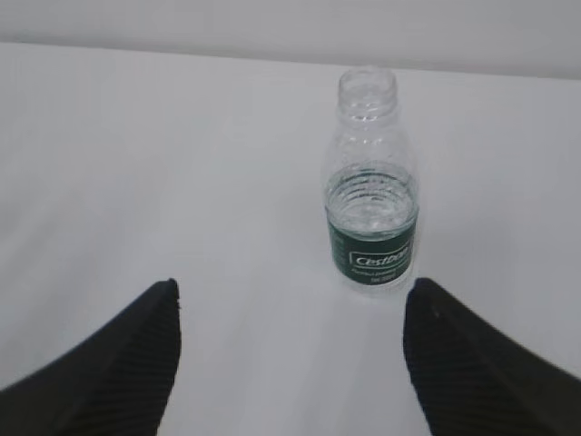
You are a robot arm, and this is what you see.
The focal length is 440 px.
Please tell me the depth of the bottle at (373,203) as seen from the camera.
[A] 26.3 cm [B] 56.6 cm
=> A
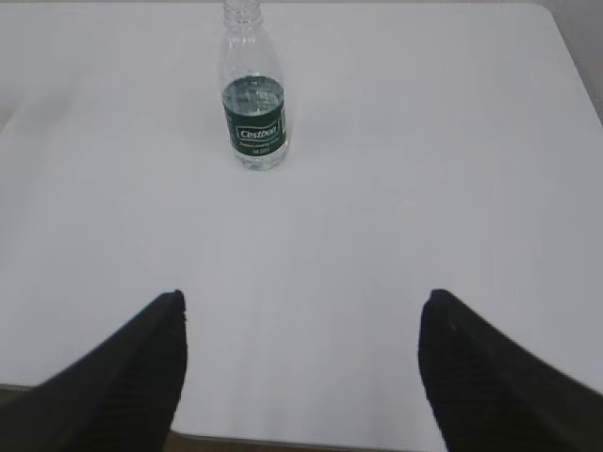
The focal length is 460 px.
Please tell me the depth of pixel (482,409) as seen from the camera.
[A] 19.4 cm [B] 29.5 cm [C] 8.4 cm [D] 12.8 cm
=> C
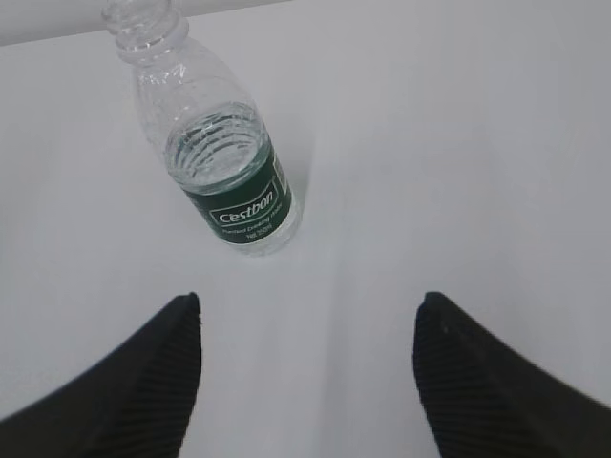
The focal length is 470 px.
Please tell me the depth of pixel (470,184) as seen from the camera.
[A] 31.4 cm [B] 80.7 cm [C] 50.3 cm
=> A
